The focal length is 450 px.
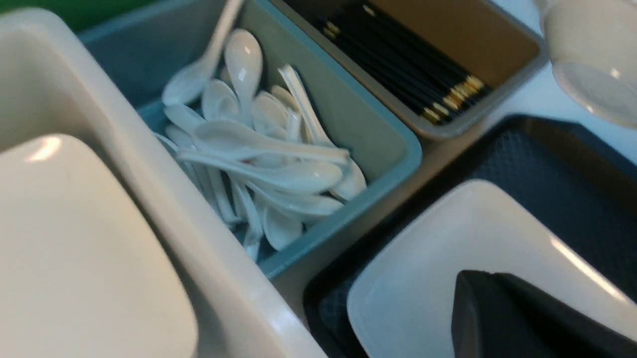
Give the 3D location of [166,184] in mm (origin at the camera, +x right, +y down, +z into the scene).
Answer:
(-104, 0, 306)

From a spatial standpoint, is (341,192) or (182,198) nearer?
(182,198)

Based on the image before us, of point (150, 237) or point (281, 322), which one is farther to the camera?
point (150, 237)

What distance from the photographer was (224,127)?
445 mm

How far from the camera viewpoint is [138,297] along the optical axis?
333mm

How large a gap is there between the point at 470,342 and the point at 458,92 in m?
0.543

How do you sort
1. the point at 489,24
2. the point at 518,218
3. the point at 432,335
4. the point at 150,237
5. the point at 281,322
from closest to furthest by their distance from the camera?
1. the point at 281,322
2. the point at 150,237
3. the point at 432,335
4. the point at 518,218
5. the point at 489,24

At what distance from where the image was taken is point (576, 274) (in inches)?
18.28

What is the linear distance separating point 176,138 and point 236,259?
233mm

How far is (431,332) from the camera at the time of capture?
41.6cm

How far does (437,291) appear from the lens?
0.438m

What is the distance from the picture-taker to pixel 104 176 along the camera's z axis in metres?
0.368

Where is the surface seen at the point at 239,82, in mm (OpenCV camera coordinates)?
(-93, -116, 512)

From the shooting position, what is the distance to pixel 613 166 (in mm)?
523

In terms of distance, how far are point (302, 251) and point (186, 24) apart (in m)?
0.306

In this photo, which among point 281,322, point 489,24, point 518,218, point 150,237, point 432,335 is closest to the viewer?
point 281,322

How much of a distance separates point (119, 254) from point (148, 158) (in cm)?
8.7

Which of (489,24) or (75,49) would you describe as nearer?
(75,49)

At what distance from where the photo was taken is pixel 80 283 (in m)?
0.336

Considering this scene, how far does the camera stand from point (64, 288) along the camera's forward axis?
1.093ft

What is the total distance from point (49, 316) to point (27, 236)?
0.223ft

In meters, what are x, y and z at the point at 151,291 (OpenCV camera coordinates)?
(-0.125, 0.080, 0.335)

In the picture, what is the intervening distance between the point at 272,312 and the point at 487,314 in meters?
0.196
